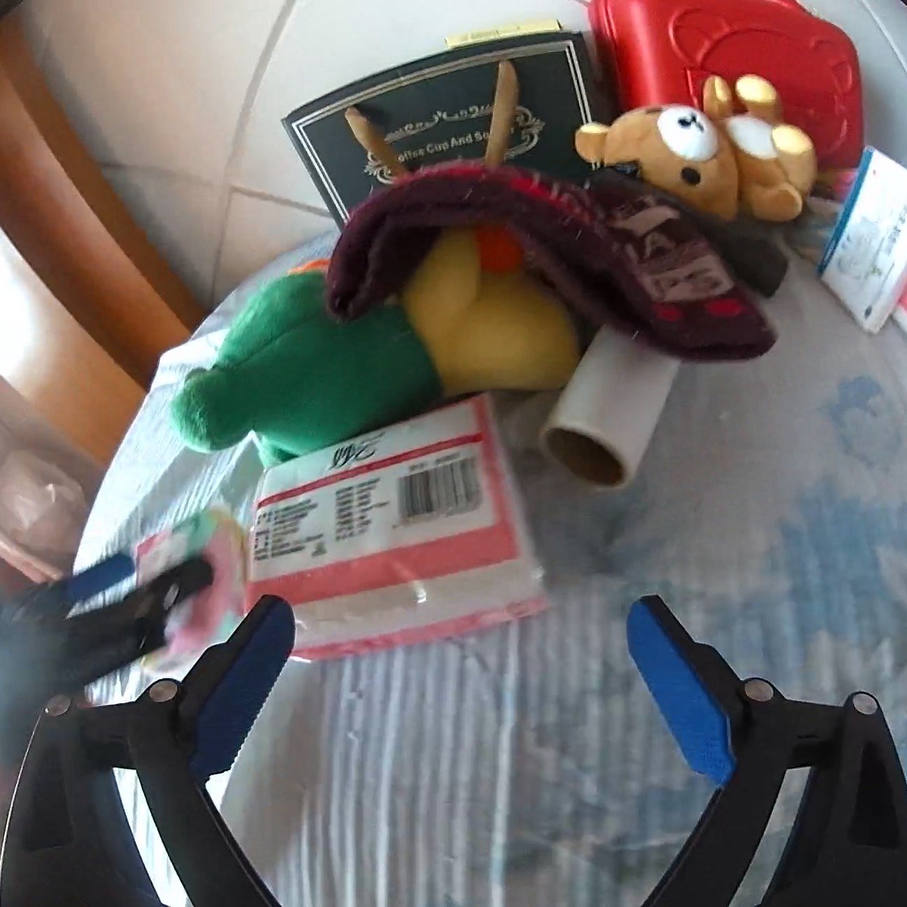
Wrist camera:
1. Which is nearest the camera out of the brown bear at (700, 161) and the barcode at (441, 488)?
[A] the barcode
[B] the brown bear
A
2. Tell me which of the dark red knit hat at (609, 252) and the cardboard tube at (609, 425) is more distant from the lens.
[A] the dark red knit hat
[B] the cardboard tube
B
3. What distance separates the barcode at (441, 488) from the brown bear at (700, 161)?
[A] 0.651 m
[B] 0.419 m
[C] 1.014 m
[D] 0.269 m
D
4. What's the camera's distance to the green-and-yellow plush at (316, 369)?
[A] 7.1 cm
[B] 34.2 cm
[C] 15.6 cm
C
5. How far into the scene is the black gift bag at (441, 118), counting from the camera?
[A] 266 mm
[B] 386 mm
A
